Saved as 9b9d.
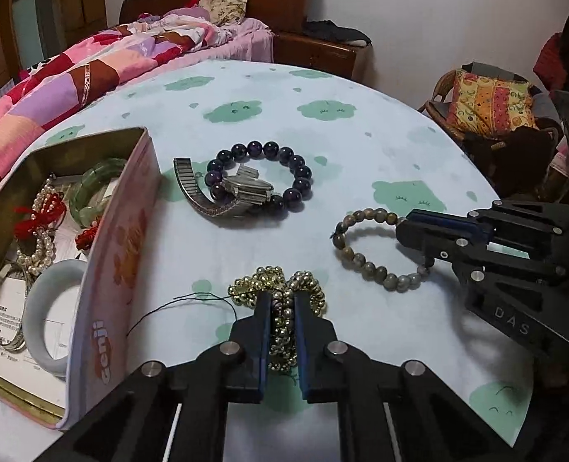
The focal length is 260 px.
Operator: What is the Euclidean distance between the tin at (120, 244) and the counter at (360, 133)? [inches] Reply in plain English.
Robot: Between the tin at (120, 244) and the counter at (360, 133), the distance is 9.4 inches.
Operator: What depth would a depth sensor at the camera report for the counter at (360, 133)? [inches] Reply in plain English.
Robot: Relative to the camera, the counter at (360, 133) sits at a depth of 9.7 inches.
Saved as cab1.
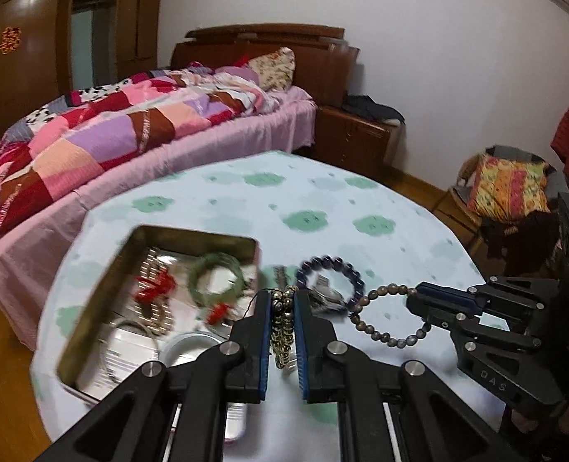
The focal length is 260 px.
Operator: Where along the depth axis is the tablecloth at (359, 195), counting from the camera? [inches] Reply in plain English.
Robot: The camera is separated from the tablecloth at (359, 195) by 16.9 inches.
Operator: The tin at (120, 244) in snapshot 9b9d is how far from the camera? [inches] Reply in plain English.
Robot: The distance from the camera to the tin at (120, 244) in snapshot 9b9d is 4.6 inches.
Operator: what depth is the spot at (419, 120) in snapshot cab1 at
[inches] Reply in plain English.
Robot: Measured from the camera, the spot at (419, 120) in snapshot cab1 is 60.3 inches away.
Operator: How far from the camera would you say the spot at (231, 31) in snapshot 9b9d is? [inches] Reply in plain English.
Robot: From the lens, the spot at (231, 31) in snapshot 9b9d is about 43.0 inches away.
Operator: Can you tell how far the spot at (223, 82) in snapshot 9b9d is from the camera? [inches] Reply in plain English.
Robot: The spot at (223, 82) in snapshot 9b9d lies at roughly 11.9 inches from the camera.
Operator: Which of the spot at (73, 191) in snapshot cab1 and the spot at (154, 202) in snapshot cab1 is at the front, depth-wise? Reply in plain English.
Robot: In the comparison between the spot at (73, 191) in snapshot cab1 and the spot at (154, 202) in snapshot cab1, the closer to the camera is the spot at (154, 202) in snapshot cab1.
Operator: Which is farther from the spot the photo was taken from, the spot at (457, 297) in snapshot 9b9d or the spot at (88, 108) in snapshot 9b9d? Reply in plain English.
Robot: Looking at the spot at (457, 297) in snapshot 9b9d and the spot at (88, 108) in snapshot 9b9d, the one further back is the spot at (88, 108) in snapshot 9b9d.
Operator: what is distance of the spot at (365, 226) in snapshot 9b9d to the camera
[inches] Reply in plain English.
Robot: The spot at (365, 226) in snapshot 9b9d sits 6.8 inches from the camera.
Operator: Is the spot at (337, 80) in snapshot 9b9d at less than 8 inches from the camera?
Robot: no
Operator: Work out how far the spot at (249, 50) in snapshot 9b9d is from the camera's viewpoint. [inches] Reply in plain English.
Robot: The picture puts the spot at (249, 50) in snapshot 9b9d at a depth of 44.7 inches.
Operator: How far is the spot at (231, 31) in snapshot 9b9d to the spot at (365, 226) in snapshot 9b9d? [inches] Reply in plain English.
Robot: The straight-line distance between the spot at (231, 31) in snapshot 9b9d and the spot at (365, 226) in snapshot 9b9d is 59.0 inches.
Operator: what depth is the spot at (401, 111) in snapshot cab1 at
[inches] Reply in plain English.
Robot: The distance from the camera to the spot at (401, 111) in snapshot cab1 is 62.0 inches.
